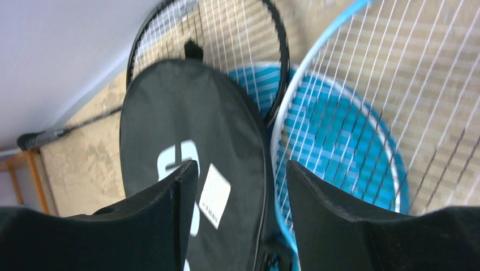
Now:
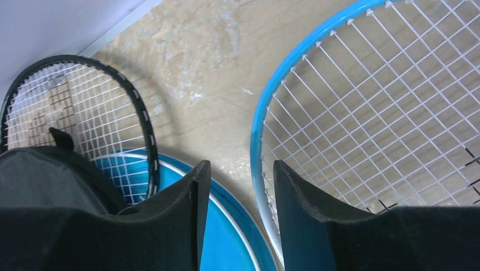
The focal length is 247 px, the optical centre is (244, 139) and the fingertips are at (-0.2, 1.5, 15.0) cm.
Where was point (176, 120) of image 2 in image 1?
[304, 30]
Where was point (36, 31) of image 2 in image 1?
out of view
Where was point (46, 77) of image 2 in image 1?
[178, 7]
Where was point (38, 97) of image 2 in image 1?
[167, 26]
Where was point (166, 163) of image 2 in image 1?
[297, 65]
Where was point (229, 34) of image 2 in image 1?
out of view
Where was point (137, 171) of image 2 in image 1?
[266, 76]
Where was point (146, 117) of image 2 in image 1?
[281, 23]
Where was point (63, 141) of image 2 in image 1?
[193, 54]
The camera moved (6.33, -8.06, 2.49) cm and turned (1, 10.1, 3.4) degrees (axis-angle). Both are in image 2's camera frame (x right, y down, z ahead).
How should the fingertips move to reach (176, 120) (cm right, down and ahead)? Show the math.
Match in image 1: (304, 30)
Lens distortion: small
Without the rotation = (304, 30) rotated by (-1, -10.1, -3.4) degrees = (253, 36)
Shift in y = 36 − 120 = -84 px
Pixels from centre = 36 − 139 = -103 px
Depth = (focal length × move down − pixels from centre × move ahead) / shift = (247 × (-8.06) − (-103) × 2.49) / (-84) = (-1990.82 − (-256.47)) / (-84) = -1734.35 / (-84) = 20.6 cm
Right of the camera = (x − centre x) × depth / focal length = (176 − 244) × 20.6 / 247 = -5.7 cm
Down from the camera = (y − centre y) × depth / focal length = (120 − 139) × 20.6 / 247 = -1.6 cm
From the fingertips = (right, down, depth) − fingertips = (-5.7, -1.6, 20.6) − (-0.2, 1.5, 15.0) = (-5.5, -3.1, 5.6) cm
Is that point where the fingertips would close? no
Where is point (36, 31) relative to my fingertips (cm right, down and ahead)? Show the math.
Match in image 1: out of view, so can't triangulate
Estimated depth ≈ 19.4 cm
Right of the camera ≈ -16.6 cm
Down from the camera ≈ -8.7 cm
From the fingertips = (right, down, depth) − fingertips = (-16.6, -8.7, 19.4) − (-0.2, 1.5, 15.0) = (-16.4, -10.2, 4.4) cm
Is that point where the fingertips would close? no
